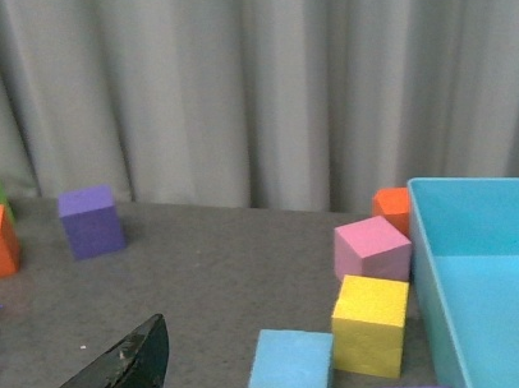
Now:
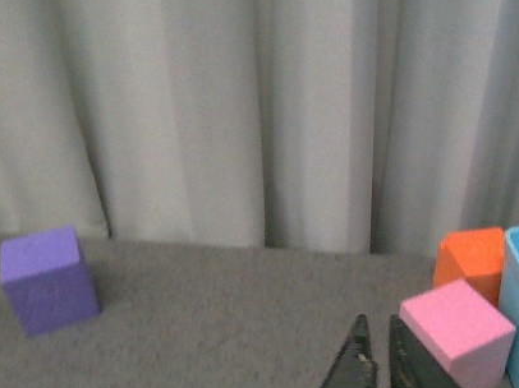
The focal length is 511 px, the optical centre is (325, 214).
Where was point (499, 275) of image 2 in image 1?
[407, 214]
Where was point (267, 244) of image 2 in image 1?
[252, 205]
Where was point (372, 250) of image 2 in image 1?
[331, 210]
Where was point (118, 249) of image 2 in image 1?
[139, 208]
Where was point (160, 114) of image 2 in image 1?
[171, 104]
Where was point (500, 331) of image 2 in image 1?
[399, 244]
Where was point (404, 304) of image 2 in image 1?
[337, 229]
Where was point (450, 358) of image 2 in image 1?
[361, 258]
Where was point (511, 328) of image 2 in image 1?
[408, 243]
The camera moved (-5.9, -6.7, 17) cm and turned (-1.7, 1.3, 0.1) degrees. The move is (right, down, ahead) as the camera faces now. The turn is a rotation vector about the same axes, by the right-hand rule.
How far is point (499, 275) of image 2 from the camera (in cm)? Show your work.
Same point in image 1: (407, 214)
Lens distortion: small
Corrected for the turn = (407, 214) rotated by (1.7, -1.3, -0.1) degrees = (395, 199)
Disparity in x = 395 - 499 = -104 px
Pixels from centre = 395 - 325 = 70 px
Depth = (focal length * move right - pixels from centre * move ahead) / disparity = (511 * (-5.9) - 70 * 17) / (-104) = (-3014.9 - 1190) / (-104) = -4204.9 / (-104) = 40.4 cm
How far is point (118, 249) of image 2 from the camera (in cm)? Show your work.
Same point in image 1: (139, 208)
Lens distortion: small
Corrected for the turn = (139, 208) rotated by (1.7, -1.3, -0.1) degrees = (126, 193)
Disparity in y = 193 - 249 = -56 px
Pixels from centre = 193 - 214 = -21 px
Depth = (focal length * move down - pixels from centre * move ahead) / disparity = (511 * (-6.7) - (-21) * 17) / (-56) = (-3423.7 - (-357)) / (-56) = -3066.7 / (-56) = 54.8 cm
